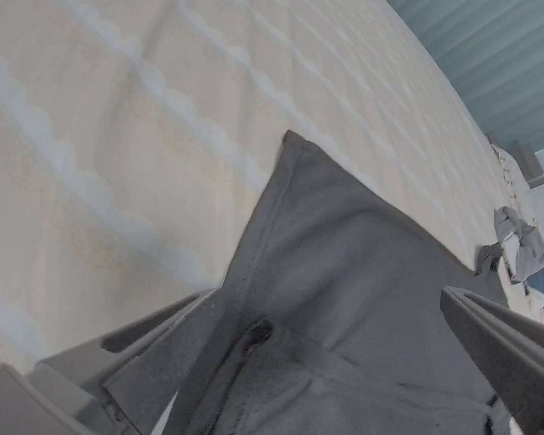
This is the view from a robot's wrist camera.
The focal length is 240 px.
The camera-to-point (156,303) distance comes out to 11.5 cm.
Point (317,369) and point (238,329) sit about 5.6 cm from each other.
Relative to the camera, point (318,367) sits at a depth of 13.5 cm.
